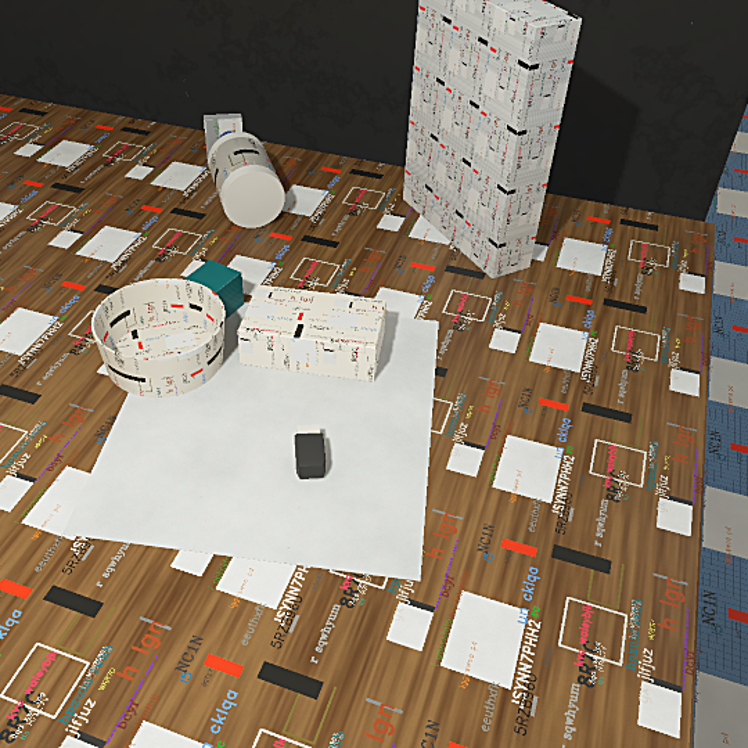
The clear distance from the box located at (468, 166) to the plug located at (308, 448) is 0.273m.
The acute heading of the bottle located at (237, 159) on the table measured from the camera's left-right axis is 72 degrees.
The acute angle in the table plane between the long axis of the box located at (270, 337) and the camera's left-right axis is 8 degrees.
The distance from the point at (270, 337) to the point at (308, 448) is 0.114m.
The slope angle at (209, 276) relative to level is 0 degrees.
